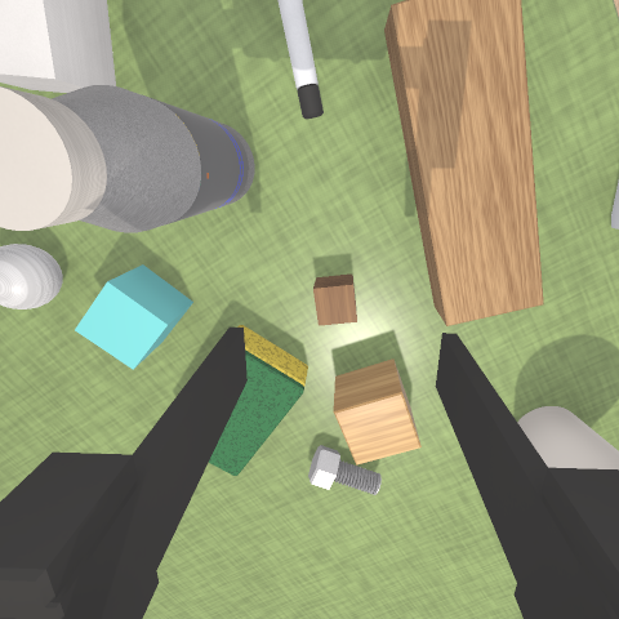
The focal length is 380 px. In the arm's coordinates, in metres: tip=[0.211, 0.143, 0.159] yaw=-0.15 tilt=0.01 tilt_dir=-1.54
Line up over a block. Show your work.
Block: at (335, 299)
Spot straight below the gripper: (343, 297)
Error right in the image ≈ -0.004 m
Error up in the image ≈ -0.001 m
Image right, in the arm's axes = (cos(yaw), sin(yaw)) = (cos(-0.15), sin(-0.15)) = (0.989, -0.149)
Image up, in the arm's axes = (-sin(yaw), cos(yaw)) = (0.149, 0.989)
Move = error right × image right + error up × image up = -0.004 × (0.989, -0.149) + (-0.001) × (0.149, 0.989) = (-0.004, 0.000) m
New position = tip + move = (0.211, 0.143) + (-0.004, 0.000) = (0.207, 0.143) m
Length of the move = √((-0.004)² + 0.000²) = 0.004 m
Lined up to begin with (within 0.02 m)? 0.004 < 0.02, so yes
